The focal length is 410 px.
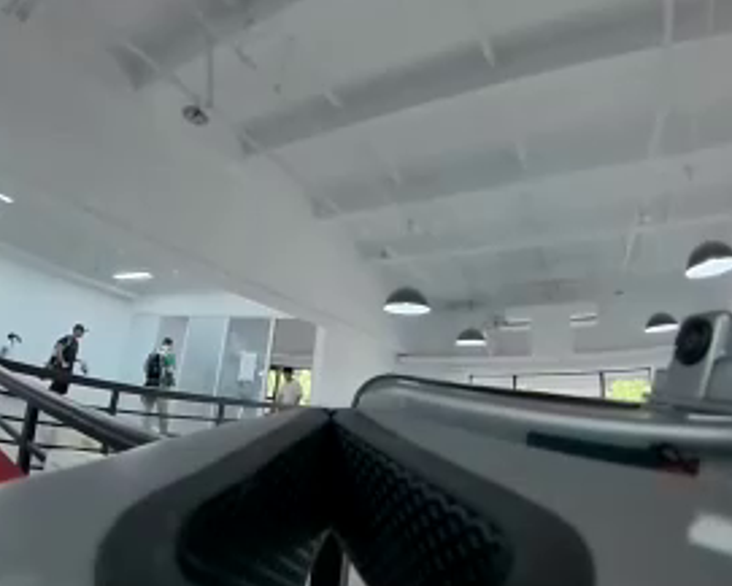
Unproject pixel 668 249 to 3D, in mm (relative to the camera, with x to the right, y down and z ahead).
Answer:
(4134, -417, 5003)

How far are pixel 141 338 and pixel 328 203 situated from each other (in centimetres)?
338.7

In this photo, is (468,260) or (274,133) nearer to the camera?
(274,133)

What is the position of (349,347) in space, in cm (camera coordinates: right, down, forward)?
(-23.0, 79.3, 602.9)

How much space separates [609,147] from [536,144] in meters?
0.740

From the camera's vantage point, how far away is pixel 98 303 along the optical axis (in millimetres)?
5377

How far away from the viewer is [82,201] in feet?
8.318

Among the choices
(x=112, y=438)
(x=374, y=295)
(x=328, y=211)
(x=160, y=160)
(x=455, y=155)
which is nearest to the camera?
(x=112, y=438)

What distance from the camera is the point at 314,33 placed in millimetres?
2503

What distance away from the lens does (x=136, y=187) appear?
2.939m

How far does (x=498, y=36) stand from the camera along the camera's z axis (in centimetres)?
252.8

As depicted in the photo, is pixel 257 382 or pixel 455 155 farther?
pixel 257 382

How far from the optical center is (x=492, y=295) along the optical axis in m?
6.559

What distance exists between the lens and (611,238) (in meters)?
5.053

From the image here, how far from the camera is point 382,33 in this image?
252.2 cm

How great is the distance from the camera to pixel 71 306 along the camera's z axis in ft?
17.219

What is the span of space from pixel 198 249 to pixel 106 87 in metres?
1.659

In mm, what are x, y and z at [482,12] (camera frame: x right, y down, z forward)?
(849, -1858, 2318)

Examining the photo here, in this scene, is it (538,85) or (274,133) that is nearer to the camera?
(538,85)

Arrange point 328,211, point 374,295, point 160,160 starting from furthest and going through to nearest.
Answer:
point 374,295
point 328,211
point 160,160

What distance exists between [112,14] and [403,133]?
2711mm

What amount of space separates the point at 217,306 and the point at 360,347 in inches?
86.00

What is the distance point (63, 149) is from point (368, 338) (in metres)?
4.988
